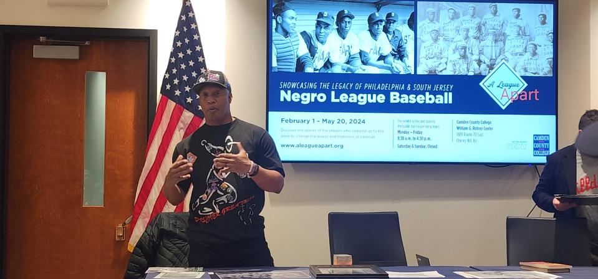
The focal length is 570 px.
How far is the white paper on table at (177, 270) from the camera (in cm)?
255.5
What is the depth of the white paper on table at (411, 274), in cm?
250.6
